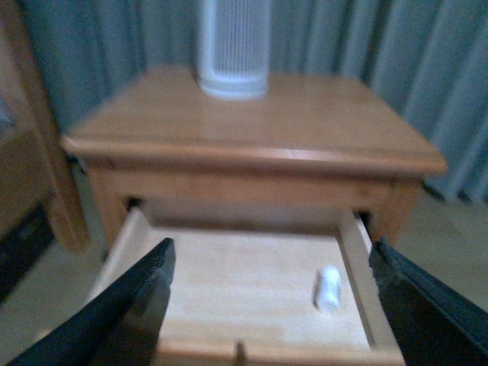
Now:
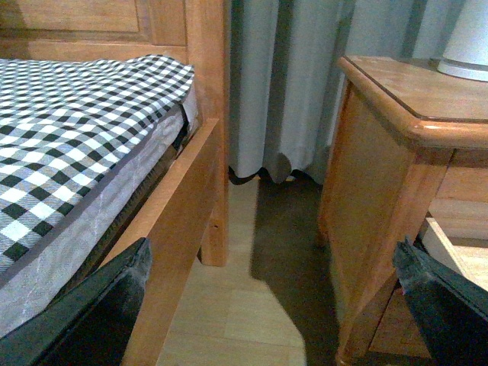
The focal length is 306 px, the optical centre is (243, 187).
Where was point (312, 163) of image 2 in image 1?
hidden
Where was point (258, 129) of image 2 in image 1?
hidden
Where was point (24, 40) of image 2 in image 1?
out of view
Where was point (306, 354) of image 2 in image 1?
out of view
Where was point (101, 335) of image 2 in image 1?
on the gripper
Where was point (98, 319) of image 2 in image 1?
on the gripper
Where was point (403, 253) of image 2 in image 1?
on the gripper
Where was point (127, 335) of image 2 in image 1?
on the gripper
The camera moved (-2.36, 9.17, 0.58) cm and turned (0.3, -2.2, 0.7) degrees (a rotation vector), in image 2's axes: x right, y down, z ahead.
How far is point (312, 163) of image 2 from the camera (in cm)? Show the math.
In image 1: hidden, so can't triangulate
Depth by eye ≈ 110.6 cm
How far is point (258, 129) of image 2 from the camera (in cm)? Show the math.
In image 1: hidden, so can't triangulate
Depth by eye ≈ 97.2 cm
